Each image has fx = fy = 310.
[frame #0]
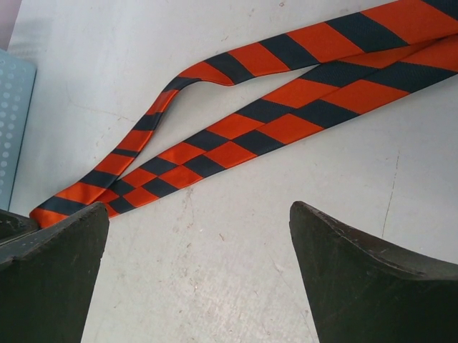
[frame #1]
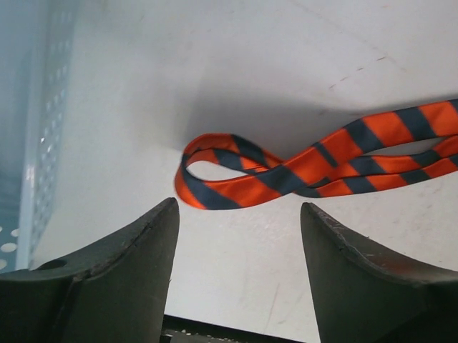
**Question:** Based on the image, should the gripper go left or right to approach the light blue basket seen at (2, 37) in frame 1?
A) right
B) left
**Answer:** B

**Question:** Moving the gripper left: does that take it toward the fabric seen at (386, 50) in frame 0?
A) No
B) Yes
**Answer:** A

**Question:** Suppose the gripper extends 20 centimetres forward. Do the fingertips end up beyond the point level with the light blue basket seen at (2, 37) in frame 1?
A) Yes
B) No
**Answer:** A

